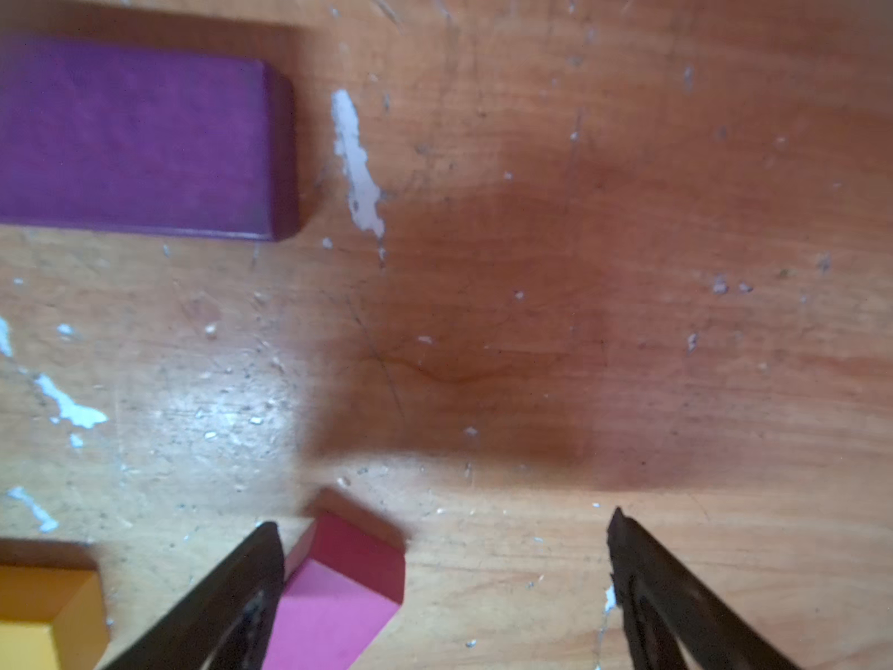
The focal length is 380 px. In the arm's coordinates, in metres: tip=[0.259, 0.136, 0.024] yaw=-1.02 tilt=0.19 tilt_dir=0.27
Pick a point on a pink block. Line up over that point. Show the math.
Pink block: pixel (341, 601)
Where the gripper would land: (447, 505)
Offset right in the image: about -0.027 m
Offset up in the image: about -0.014 m
Image right, in the arm's axes = (cos(yaw), sin(yaw)) = (cos(-1.02), sin(-1.02)) = (0.523, -0.852)
Image up, in the arm's axes = (-sin(yaw), cos(yaw)) = (0.852, 0.523)
Move = offset right * image right + offset up * image up = -0.027 * (0.523, -0.852) + (-0.014) * (0.852, 0.523) = (-0.026, 0.016) m
Target = tip + move = (0.259, 0.136) + (-0.026, 0.016) = (0.233, 0.152) m
Length of the move = sqrt((-0.026)^2 + 0.016^2) = 0.031 m
Lined up to begin with (within 0.02 m)? 0.031 >= 0.02, so no
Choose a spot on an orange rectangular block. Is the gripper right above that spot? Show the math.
Orange rectangular block: pixel (9, 617)
Where the gripper would land: (447, 505)
Offset right in the image: about -0.110 m
Offset up in the image: about -0.016 m
Image right, in the arm's axes = (cos(yaw), sin(yaw)) = (cos(-1.02), sin(-1.02)) = (0.523, -0.852)
Image up, in the arm's axes = (-sin(yaw), cos(yaw)) = (0.852, 0.523)
Move = offset right * image right + offset up * image up = -0.110 * (0.523, -0.852) + (-0.016) * (0.852, 0.523) = (-0.071, 0.085) m
Target = tip + move = (0.259, 0.136) + (-0.071, 0.085) = (0.188, 0.221) m
Length of the move = sqrt((-0.071)^2 + 0.085^2) = 0.111 m
Lined up (within 0.02 m)? 0.111 >= 0.02, so no
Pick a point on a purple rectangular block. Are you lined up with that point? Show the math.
Purple rectangular block: pixel (95, 135)
Where the gripper would land: (447, 505)
Offset right in the image: about -0.062 m
Offset up in the image: about 0.086 m
Image right, in the arm's axes = (cos(yaw), sin(yaw)) = (cos(-1.02), sin(-1.02)) = (0.523, -0.852)
Image up, in the arm's axes = (-sin(yaw), cos(yaw)) = (0.852, 0.523)
Move = offset right * image right + offset up * image up = -0.062 * (0.523, -0.852) + 0.086 * (0.852, 0.523) = (0.041, 0.098) m
Target = tip + move = (0.259, 0.136) + (0.041, 0.098) = (0.300, 0.234) m
Length of the move = sqrt(0.041^2 + 0.098^2) = 0.106 m
Lined up (within 0.02 m)? 0.106 >= 0.02, so no
